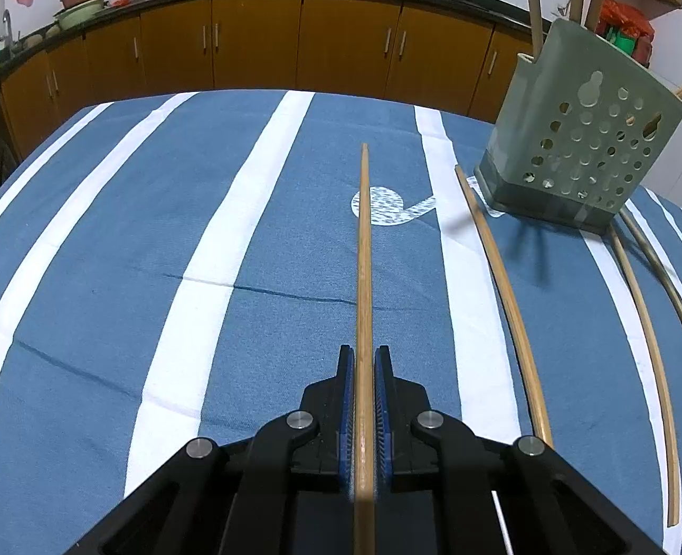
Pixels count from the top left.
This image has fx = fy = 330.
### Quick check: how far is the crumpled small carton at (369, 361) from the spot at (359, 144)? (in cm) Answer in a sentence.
I can't find the crumpled small carton in this picture.

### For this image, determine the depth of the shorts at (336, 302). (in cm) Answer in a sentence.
I can't see the shorts here.

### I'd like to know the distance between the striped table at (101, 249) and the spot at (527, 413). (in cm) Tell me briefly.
Estimated: 24 cm.

